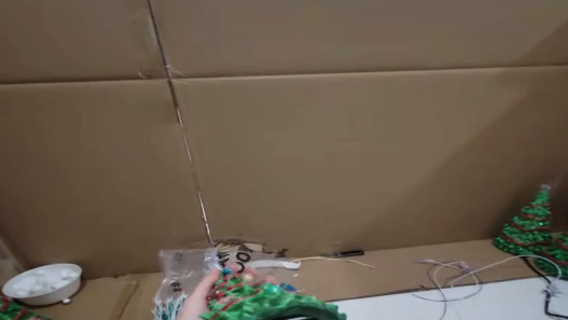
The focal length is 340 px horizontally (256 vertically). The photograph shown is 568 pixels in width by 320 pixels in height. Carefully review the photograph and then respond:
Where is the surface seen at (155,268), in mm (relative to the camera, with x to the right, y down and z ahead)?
(-259, 285, 635)

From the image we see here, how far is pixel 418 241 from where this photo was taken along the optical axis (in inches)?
27.82

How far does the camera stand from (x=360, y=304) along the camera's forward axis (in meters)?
0.499

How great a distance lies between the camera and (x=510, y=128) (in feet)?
2.196

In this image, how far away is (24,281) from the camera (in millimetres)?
536

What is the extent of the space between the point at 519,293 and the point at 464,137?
0.387 metres

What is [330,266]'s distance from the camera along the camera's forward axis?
0.629 m

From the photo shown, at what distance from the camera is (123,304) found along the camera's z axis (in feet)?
1.726

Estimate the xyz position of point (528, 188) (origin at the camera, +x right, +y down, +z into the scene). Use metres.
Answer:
(0.521, 0.083, 0.718)

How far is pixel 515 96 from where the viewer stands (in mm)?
652

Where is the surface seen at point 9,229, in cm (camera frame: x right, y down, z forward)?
(-46.8, 15.7, 56.9)

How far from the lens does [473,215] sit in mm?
707

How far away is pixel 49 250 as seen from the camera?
1.927 feet
